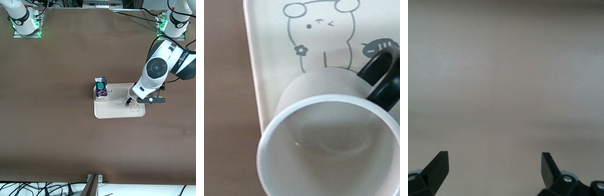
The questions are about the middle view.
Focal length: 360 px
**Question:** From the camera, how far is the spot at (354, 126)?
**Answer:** 0.32 m

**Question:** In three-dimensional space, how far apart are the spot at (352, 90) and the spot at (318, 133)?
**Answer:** 0.09 m

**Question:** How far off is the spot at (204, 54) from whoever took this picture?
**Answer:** 0.30 m

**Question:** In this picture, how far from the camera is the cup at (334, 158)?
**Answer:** 0.32 m

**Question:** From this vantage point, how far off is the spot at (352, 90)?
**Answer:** 0.24 m

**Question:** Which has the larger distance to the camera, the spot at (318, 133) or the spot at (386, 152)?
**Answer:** the spot at (318, 133)

